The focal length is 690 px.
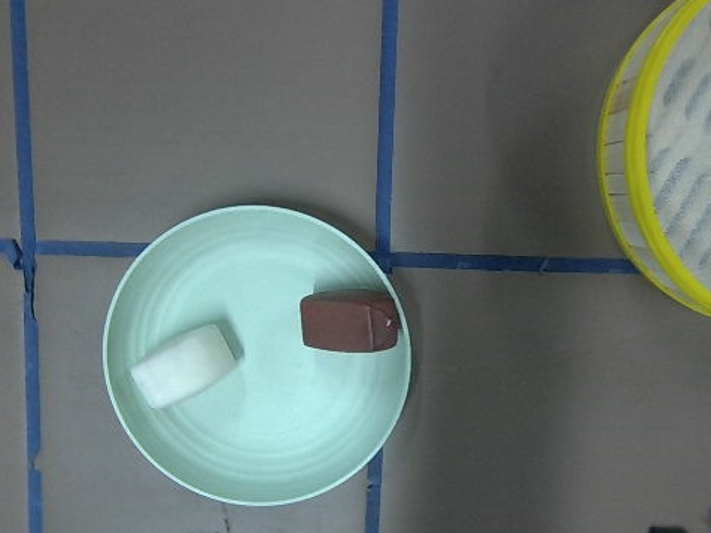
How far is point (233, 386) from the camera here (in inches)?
18.44

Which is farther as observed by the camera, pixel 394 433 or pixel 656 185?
pixel 394 433

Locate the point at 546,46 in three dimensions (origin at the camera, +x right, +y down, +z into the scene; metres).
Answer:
(0.123, -0.141, 0.447)

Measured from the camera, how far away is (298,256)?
451mm

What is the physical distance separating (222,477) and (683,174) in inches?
13.61

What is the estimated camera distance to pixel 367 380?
458mm

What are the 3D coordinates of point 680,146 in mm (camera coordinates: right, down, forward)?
(189, -70, 398)

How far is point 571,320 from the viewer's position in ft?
1.528

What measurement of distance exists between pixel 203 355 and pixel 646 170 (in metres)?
0.301

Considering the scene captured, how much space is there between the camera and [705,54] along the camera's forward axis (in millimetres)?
390

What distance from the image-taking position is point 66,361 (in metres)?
0.468

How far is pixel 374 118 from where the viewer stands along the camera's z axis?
45.2 centimetres

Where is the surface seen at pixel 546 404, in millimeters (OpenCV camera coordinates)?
(133, 96, 473)

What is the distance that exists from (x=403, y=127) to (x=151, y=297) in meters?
0.199

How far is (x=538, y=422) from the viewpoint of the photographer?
47.5 cm

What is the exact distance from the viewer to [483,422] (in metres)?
0.475

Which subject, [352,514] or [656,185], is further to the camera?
[352,514]

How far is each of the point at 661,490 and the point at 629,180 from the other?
0.244 m

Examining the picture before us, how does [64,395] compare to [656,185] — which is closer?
[656,185]

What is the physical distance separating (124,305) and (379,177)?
0.608ft

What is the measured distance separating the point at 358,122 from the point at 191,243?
0.440 feet
